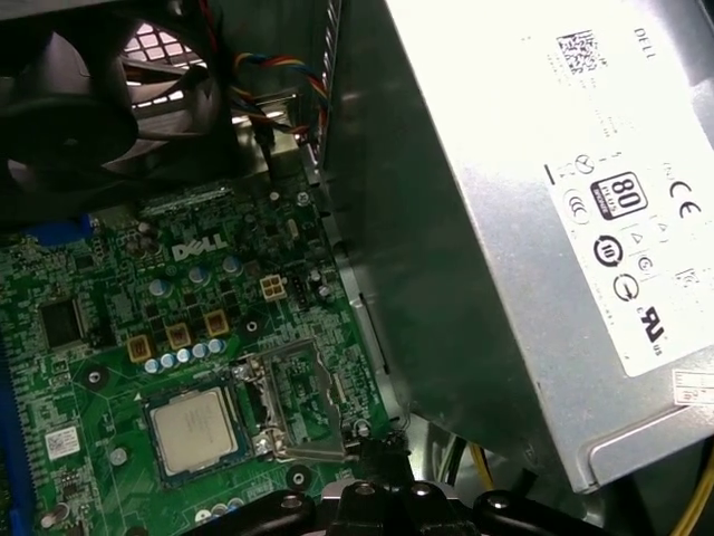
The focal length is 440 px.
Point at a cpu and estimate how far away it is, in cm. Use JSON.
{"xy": [195, 431], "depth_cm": 20.0}
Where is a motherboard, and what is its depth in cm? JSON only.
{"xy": [102, 370], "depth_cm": 20.6}
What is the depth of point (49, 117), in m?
0.116
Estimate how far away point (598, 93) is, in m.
0.099
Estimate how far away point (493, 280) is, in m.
0.088
